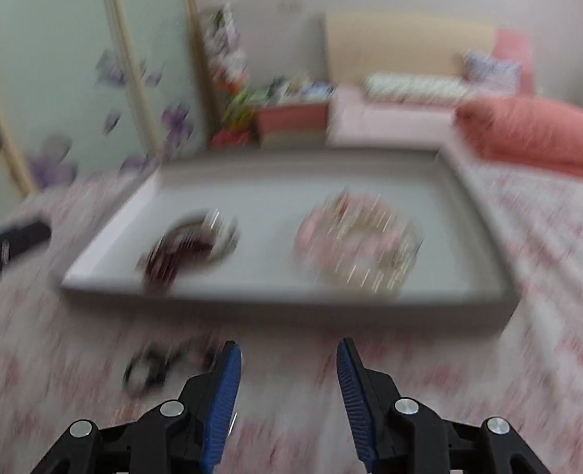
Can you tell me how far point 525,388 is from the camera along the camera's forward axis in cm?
11.9

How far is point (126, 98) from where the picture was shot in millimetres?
1265

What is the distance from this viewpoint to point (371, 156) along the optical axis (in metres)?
0.305

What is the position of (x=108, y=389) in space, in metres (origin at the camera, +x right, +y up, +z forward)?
(-0.113, -0.090, 0.150)

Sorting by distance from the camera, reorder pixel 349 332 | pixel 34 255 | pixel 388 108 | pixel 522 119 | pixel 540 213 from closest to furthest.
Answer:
pixel 349 332 < pixel 540 213 < pixel 34 255 < pixel 522 119 < pixel 388 108

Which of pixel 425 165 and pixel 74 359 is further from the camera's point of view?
pixel 425 165

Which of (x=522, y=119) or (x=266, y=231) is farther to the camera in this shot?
(x=522, y=119)

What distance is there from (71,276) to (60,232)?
0.157m

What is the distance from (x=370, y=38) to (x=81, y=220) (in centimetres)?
199.8

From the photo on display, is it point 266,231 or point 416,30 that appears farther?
point 416,30

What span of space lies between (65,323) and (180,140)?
5.804ft

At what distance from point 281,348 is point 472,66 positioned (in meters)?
2.159

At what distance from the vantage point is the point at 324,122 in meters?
1.815

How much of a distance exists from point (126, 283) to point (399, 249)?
208 millimetres

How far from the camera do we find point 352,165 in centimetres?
31.0

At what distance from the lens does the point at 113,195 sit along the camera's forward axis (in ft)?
1.225

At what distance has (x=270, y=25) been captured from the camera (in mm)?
1773

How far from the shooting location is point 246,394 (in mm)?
145

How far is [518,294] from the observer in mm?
132

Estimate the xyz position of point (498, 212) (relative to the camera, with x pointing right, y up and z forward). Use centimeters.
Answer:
(19.2, 2.8, 24.5)

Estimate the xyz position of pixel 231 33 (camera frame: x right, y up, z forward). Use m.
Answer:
(-0.375, 1.322, 1.689)

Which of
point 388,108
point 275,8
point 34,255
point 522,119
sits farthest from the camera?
point 275,8

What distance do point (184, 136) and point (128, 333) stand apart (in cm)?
184.7
